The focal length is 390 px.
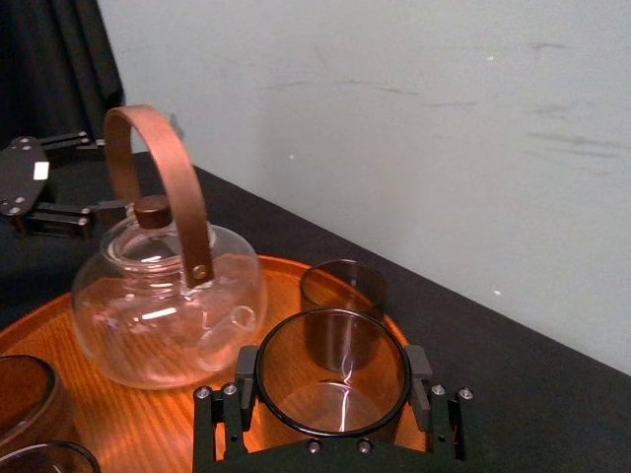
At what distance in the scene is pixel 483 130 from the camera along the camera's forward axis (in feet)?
1.092

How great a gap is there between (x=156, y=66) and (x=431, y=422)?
791 millimetres

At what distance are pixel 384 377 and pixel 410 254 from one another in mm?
267

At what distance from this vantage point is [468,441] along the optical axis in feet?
0.452

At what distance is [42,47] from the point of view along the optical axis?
2.672 ft

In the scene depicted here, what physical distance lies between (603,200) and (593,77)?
8.9 cm

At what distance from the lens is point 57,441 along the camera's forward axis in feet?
0.596

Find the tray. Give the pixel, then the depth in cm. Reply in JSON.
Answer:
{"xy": [119, 423], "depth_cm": 25.7}

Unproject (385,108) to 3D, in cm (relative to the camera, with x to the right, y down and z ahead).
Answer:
(7.0, -13.7, 39.7)

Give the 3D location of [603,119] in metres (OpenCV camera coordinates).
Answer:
(0.202, -0.087, 0.271)

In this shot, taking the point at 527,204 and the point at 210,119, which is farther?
the point at 210,119

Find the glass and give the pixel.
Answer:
(332, 340)

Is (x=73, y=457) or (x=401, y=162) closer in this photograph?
(x=73, y=457)

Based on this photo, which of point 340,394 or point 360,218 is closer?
point 340,394

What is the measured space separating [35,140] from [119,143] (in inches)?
3.70

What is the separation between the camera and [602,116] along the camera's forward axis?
27.1 centimetres

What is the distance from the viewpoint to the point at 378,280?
0.995 ft

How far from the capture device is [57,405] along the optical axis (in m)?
0.209

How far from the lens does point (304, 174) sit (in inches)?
20.60
